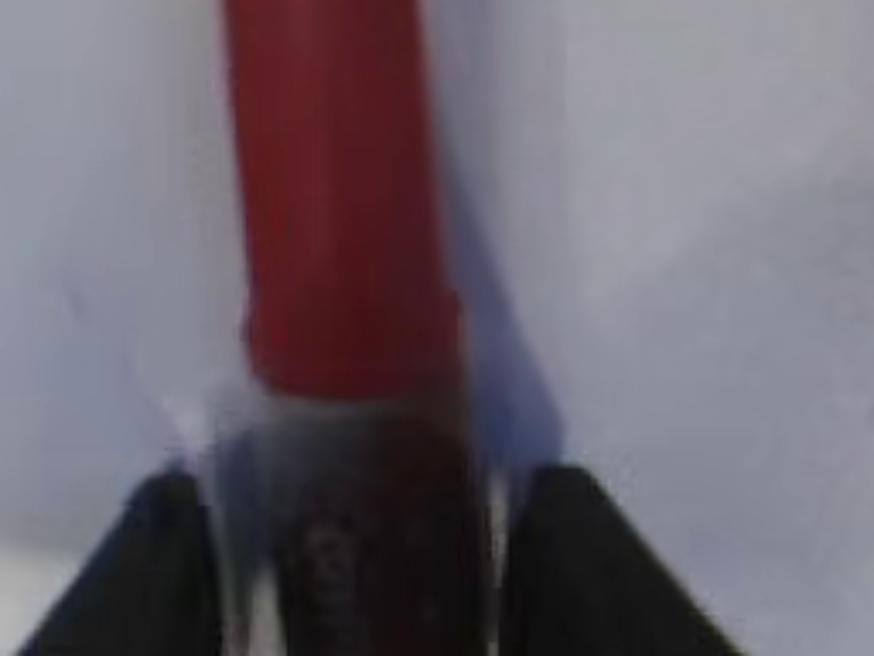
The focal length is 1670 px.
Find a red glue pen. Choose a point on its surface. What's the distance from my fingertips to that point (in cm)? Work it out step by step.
Where the fingertips would meet: at (353, 519), depth: about 12.1 cm
Red glue pen: at (336, 131), depth: about 9.8 cm
Ahead = object depth - fingertip depth = 9.8 - 12.1 = -2.3 cm
Right of the fingertips: about -0.1 cm
Down from the fingertips: about -2.8 cm
Total distance = sqrt(ahead^2 + right^2 + down^2) = sqrt((-2.3)^2 + (-0.1)^2 + (-2.8)^2) = 3.6 cm
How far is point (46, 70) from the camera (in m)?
0.106
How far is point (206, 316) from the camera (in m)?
0.113
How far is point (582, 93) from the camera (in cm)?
10.7
